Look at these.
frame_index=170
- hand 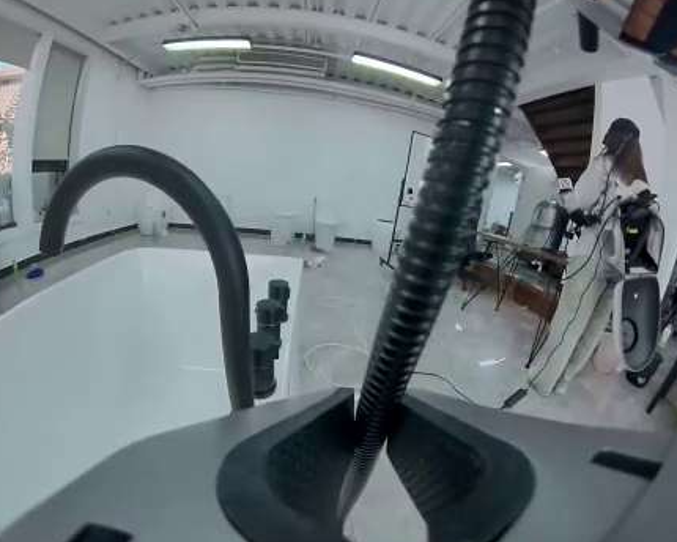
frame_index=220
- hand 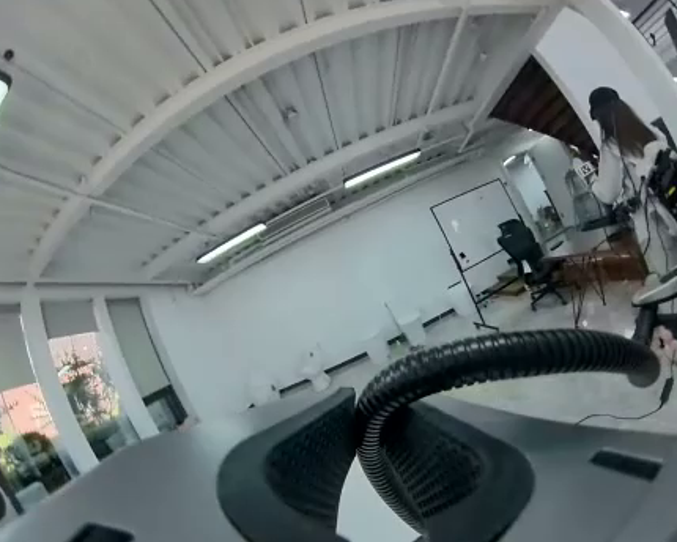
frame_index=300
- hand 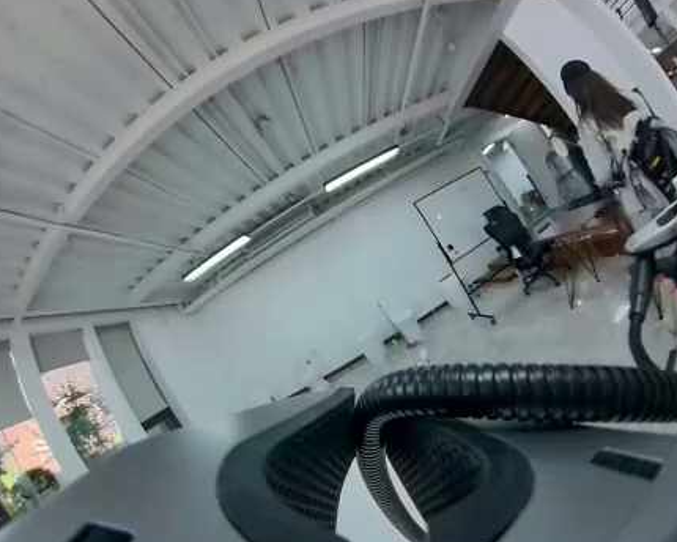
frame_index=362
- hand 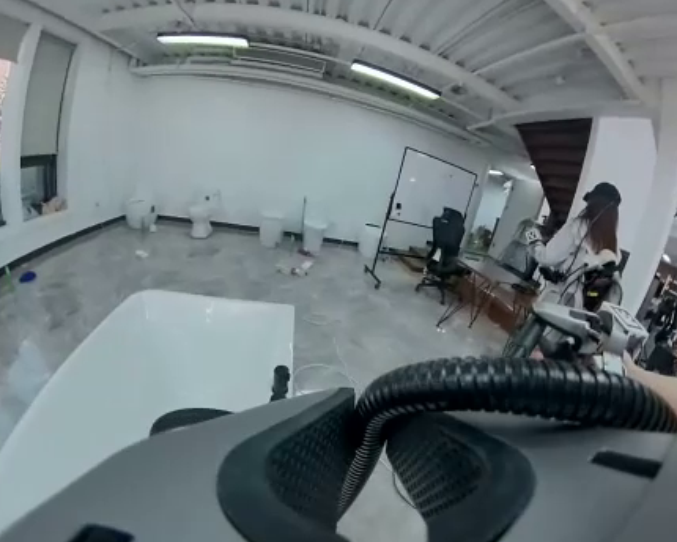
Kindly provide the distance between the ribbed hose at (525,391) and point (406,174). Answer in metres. 2.96 m
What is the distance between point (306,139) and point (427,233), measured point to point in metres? 2.78 m
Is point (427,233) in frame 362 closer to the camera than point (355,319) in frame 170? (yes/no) No
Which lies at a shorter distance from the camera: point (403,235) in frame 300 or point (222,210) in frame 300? Point (222,210) in frame 300
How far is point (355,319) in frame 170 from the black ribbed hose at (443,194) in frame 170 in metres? 1.67 m
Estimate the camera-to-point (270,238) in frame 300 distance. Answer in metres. 3.77 m
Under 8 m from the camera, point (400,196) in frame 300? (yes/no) Yes
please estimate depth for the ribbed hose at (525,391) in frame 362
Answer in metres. 0.06 m
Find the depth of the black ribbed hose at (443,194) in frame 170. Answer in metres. 0.07 m
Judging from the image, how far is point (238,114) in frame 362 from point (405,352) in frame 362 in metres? 4.00 m
